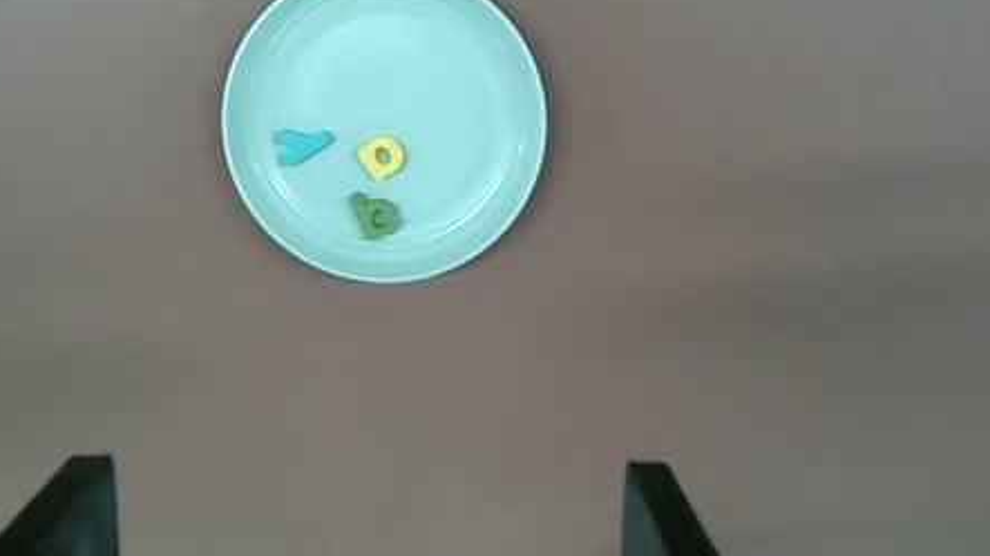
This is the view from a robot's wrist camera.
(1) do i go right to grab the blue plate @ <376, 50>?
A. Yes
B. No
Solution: B
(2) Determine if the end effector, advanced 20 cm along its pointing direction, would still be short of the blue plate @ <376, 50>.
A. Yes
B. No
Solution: A
